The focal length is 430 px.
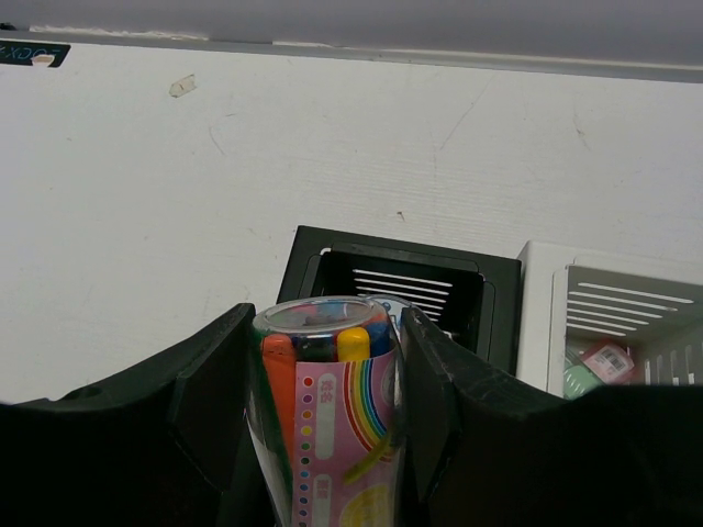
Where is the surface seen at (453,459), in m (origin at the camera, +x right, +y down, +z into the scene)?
(0.020, 0.035, 0.078)

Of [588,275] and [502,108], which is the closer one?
[588,275]

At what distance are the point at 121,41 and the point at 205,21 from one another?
10.0 centimetres

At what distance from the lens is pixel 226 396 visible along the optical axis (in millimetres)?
114

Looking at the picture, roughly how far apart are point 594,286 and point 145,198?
14.13 inches

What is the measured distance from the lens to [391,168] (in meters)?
0.374

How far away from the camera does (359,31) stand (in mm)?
448

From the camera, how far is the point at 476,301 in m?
0.201

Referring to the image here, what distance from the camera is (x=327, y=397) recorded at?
11.1cm

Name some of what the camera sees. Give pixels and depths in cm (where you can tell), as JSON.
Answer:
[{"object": "clear tube", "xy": [324, 417]}, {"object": "pink rainbow label", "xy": [330, 439], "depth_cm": 11.3}, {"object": "white slotted plastic bin", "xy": [544, 286], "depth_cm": 19.0}, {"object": "black slotted plastic bin", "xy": [390, 247], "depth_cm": 20.3}]

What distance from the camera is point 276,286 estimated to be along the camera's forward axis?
13.49 inches

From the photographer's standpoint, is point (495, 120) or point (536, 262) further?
point (495, 120)

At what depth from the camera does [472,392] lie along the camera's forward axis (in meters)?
0.076

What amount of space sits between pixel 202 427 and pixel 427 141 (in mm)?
339

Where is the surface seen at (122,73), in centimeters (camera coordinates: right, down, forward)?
(-23.6, -20.8, 45.6)

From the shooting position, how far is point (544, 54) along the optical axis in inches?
16.61

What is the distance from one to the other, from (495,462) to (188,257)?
0.340 metres

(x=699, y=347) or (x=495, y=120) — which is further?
(x=495, y=120)
